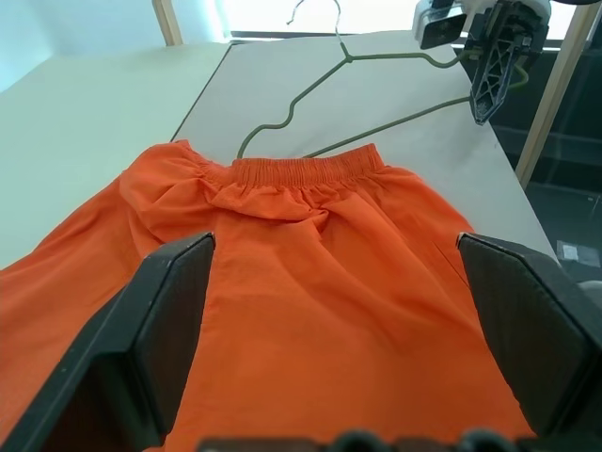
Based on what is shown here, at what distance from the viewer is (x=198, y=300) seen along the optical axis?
0.293 ft

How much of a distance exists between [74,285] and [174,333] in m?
0.29

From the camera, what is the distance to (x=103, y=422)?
0.06m

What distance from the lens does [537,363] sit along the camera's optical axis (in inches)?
2.77

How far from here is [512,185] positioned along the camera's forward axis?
1.158 feet

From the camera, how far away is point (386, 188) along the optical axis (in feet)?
1.14

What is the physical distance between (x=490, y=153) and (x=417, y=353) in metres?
0.26

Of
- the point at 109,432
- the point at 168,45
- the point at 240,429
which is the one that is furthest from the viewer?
the point at 168,45

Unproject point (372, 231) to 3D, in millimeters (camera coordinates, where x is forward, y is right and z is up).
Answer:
(303, 59, -4)

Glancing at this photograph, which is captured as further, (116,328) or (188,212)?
(188,212)

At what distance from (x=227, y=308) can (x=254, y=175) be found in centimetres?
14.6

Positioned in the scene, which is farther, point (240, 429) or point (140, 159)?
point (140, 159)

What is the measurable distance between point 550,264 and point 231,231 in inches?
10.96

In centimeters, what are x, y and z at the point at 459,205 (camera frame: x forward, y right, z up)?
(34.2, 14.7, 1.9)

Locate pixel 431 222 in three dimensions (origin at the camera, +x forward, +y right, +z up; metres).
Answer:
(0.309, 0.109, 0.003)

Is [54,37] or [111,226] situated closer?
[111,226]

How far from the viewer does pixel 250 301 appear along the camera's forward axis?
276 millimetres

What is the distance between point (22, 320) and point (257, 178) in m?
0.23

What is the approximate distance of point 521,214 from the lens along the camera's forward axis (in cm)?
32.7

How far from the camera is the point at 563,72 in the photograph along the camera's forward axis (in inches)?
26.33

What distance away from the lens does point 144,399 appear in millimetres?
64

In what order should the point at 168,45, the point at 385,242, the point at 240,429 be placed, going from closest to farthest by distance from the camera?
the point at 240,429 < the point at 385,242 < the point at 168,45

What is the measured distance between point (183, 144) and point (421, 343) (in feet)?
1.00
